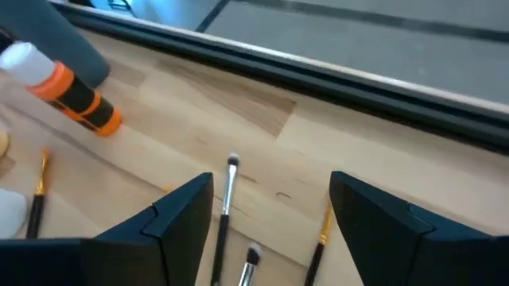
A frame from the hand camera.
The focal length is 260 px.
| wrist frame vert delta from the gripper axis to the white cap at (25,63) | 1.7 inches up. |
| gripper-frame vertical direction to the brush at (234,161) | Down. |
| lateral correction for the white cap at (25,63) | Left. |
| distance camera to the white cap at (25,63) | 7.4 inches. |
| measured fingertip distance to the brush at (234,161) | 4.4 inches. |
